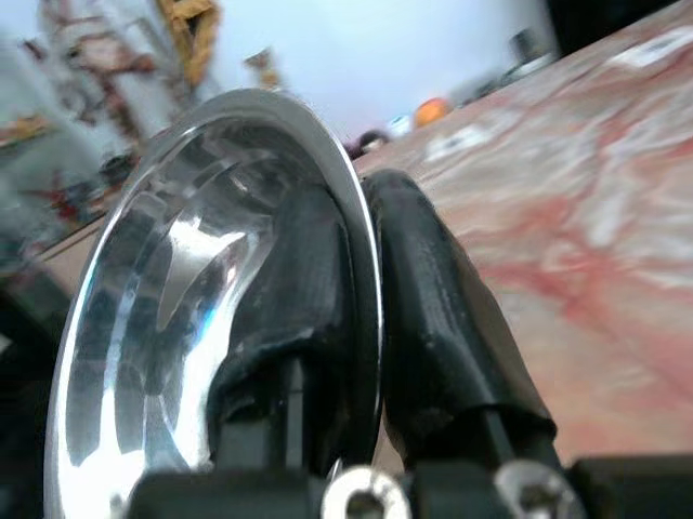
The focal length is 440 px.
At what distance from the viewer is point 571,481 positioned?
5.8 centimetres

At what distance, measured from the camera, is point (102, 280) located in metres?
0.170

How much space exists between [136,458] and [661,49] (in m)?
0.652

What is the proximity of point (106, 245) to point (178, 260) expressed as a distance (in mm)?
28

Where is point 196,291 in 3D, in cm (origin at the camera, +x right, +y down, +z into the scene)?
(-5.7, 1.4, 16.8)

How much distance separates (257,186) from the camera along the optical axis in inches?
5.75

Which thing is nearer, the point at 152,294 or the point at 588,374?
the point at 152,294

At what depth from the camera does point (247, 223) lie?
158 millimetres

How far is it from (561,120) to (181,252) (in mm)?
498

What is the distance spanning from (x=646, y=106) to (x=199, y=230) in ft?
1.501

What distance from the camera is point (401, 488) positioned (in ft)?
0.185

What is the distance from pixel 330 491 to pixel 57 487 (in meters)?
0.137

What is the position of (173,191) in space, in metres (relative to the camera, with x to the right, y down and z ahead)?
(-0.063, -0.023, 0.162)

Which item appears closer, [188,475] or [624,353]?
[188,475]

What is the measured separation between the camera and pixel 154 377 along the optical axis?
0.165 meters

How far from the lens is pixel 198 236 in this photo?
0.545 ft

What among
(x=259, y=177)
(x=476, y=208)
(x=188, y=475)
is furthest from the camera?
(x=476, y=208)

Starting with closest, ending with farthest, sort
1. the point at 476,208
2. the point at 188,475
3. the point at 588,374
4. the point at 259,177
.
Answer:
the point at 188,475
the point at 259,177
the point at 588,374
the point at 476,208

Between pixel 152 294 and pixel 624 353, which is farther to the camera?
pixel 624 353

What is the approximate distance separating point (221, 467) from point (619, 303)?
28.0cm

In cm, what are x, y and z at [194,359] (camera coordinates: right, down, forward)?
(-5.6, 3.9, 16.4)

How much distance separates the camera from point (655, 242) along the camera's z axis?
296 millimetres

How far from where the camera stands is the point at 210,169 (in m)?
0.152
